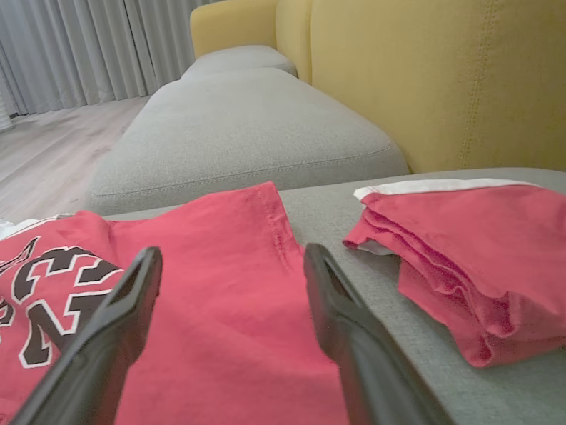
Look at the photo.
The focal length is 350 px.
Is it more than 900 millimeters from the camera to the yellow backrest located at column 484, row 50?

No

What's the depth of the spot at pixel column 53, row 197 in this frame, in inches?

53.5 inches

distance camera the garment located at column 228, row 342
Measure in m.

0.196 meters

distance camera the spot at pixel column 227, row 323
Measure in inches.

8.3 inches

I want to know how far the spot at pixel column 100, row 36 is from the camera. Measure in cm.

307.4 centimeters

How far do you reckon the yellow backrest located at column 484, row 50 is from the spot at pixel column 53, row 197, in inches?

59.2 inches

